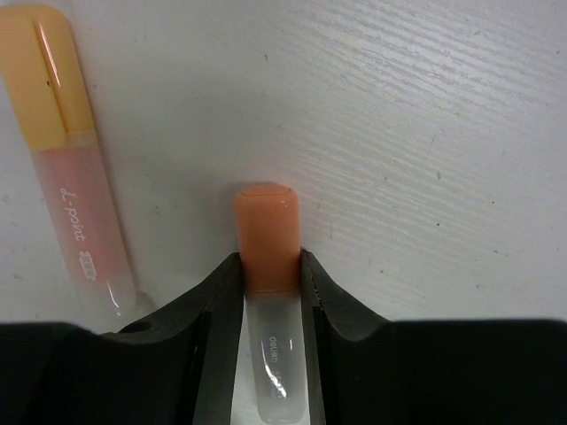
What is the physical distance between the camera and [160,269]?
0.15 m

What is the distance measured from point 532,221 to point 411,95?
3.03 inches

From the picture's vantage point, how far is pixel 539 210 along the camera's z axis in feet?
0.48

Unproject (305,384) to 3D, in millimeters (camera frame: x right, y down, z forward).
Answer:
(9, 78, 161)

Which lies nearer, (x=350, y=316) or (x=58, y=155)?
(x=350, y=316)

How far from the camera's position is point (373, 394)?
37mm

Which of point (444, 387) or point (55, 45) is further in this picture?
point (55, 45)

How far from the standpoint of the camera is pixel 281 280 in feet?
0.45

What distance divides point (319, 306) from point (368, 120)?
0.258 feet

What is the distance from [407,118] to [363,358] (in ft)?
0.37

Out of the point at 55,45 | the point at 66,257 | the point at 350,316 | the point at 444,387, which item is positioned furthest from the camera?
the point at 66,257

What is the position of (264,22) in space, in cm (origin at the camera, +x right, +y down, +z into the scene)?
(-0.7, -6.8, 12.2)

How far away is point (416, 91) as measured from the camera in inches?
5.13

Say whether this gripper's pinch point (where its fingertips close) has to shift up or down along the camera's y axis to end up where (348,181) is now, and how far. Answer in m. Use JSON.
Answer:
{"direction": "up", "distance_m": 0.033}

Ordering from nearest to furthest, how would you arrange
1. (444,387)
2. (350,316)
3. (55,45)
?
1. (444,387)
2. (350,316)
3. (55,45)

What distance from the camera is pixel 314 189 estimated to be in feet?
0.47

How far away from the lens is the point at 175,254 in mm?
151

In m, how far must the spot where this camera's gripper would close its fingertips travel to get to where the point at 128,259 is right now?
0.06

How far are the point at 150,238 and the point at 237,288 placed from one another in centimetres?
5.1

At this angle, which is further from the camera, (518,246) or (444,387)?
(518,246)

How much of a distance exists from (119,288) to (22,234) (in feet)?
0.15

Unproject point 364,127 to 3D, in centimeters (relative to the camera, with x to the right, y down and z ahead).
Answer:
(3.0, -3.4, 13.4)

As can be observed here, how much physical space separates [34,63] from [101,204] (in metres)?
0.05

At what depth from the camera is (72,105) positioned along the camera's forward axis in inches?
4.80

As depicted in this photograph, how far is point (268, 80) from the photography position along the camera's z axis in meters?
0.13

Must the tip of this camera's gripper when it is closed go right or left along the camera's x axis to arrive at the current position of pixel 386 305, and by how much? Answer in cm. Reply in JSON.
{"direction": "right", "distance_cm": 5.2}

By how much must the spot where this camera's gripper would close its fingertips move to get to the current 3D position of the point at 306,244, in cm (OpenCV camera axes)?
(1.4, -0.7, 0.1)
